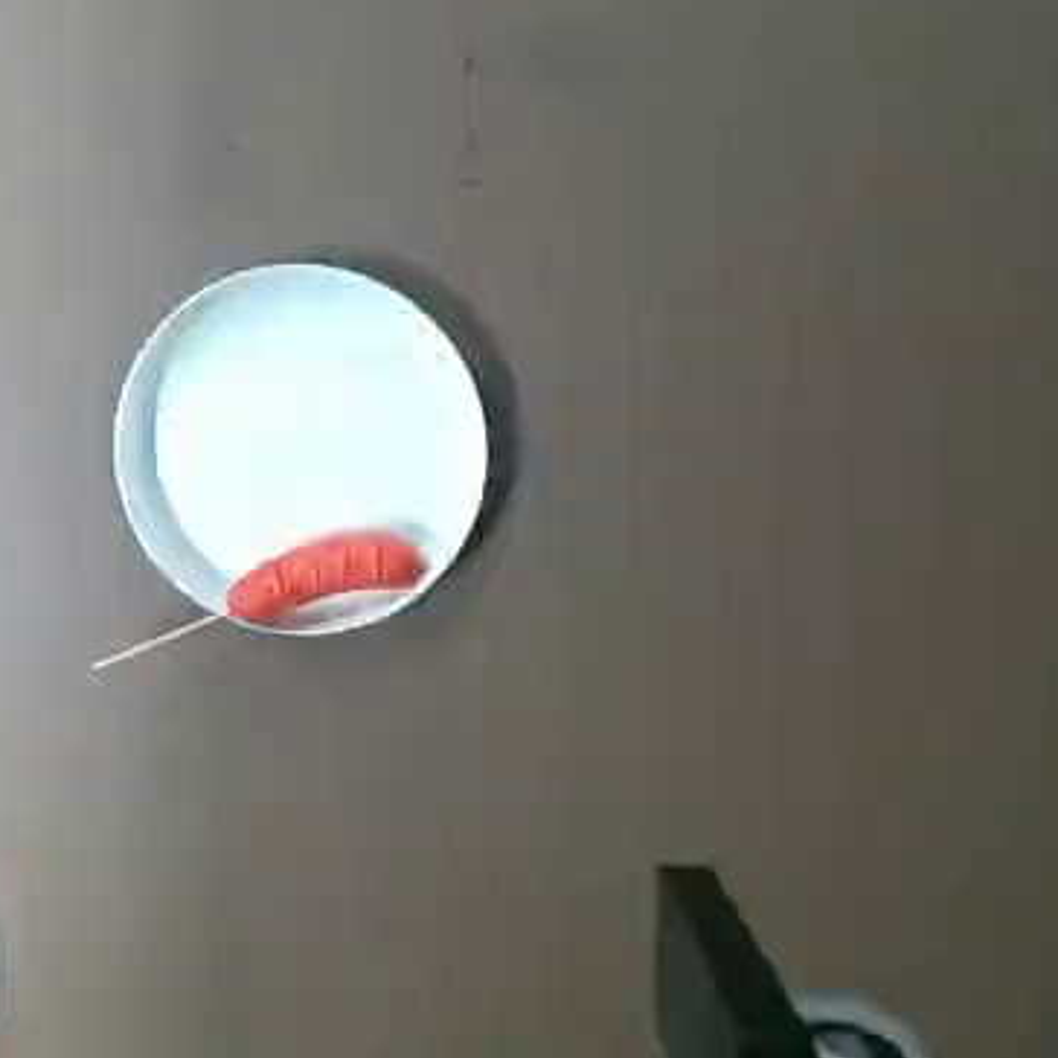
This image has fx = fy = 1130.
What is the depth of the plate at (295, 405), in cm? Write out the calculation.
True span ≈ 18.6 cm
Opposite edges: (114, 449), (486, 449)
Apparent span = 486 − 114 = 372 px
Depth = focal length × true span ÷ apparent span = 1130 × 18.6 ÷ 372 = 56.5 cm
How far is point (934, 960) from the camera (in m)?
0.60
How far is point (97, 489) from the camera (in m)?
0.58
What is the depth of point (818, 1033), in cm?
9.9
